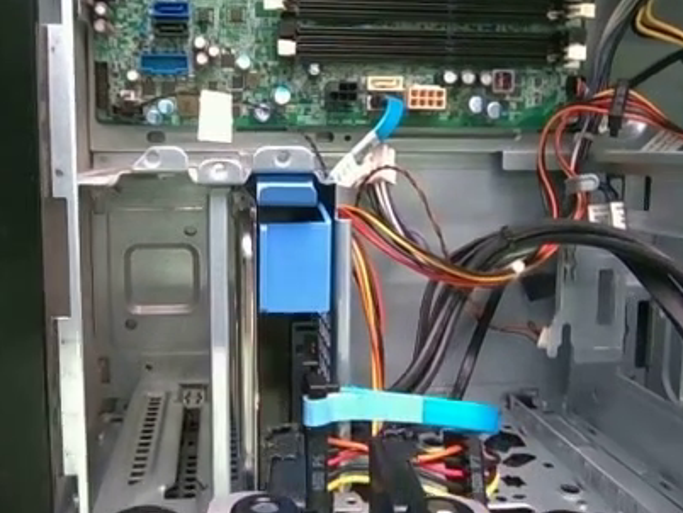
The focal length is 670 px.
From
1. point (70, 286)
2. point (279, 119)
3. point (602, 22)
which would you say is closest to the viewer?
point (70, 286)

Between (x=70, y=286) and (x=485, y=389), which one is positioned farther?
(x=485, y=389)

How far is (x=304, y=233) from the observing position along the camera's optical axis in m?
0.200

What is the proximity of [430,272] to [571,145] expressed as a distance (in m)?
0.117

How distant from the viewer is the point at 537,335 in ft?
1.280

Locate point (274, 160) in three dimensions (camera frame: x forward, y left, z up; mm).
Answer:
(193, 20, 28)

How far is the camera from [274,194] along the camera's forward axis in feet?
0.627

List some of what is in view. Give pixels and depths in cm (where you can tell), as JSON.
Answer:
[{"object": "disk", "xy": [287, 311], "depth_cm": 20.3}, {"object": "nearby cables", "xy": [437, 454]}]

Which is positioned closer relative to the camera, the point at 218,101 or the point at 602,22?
the point at 218,101

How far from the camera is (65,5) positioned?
16.8cm

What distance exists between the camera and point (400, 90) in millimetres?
337

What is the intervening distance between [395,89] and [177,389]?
7.55 inches

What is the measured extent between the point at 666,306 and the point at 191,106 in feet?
0.743

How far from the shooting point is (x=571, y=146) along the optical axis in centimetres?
36.1

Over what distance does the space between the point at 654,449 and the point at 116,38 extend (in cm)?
31.5

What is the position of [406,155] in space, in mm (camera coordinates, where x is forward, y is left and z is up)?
(362, -34, 54)

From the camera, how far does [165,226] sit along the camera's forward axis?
0.348m

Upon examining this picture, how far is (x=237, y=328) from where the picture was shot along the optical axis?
0.687ft
